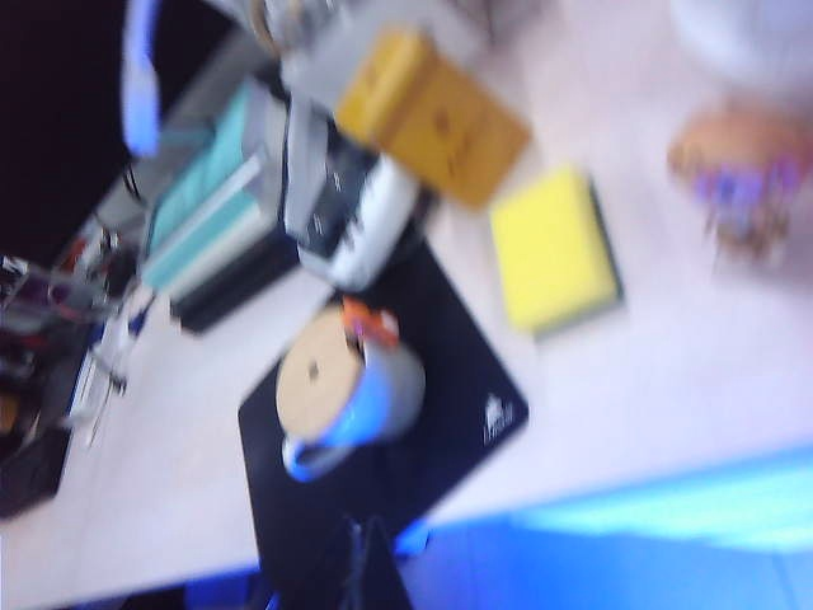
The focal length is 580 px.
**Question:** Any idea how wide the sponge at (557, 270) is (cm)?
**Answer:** Roughly 7.1 cm.

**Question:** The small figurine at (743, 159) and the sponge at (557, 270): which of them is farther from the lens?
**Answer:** That's the sponge.

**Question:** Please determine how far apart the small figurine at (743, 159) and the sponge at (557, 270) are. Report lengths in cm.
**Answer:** Roughly 13.9 cm.

